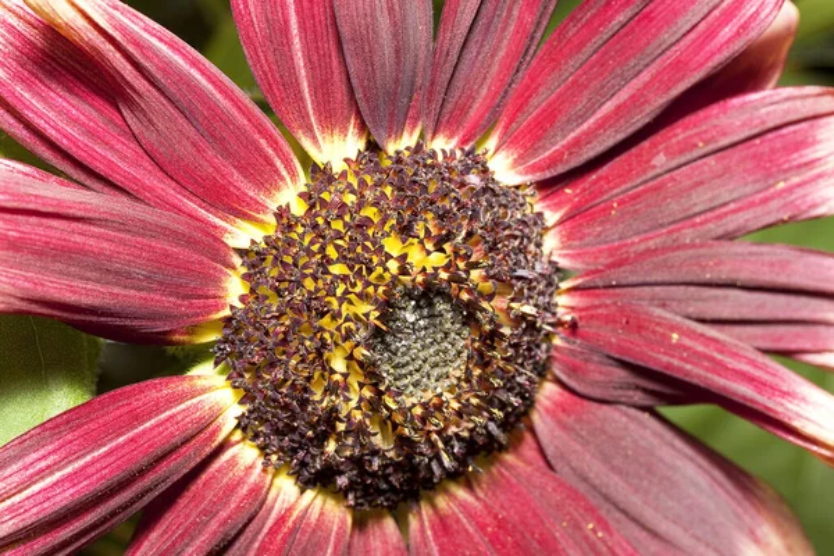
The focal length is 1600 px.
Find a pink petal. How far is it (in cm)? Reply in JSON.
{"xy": [616, 378], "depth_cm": 20.0}
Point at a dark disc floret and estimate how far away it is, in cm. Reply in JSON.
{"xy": [391, 324], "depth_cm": 19.0}
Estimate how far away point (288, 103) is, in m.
0.186
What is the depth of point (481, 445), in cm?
20.0
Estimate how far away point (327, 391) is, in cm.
18.7
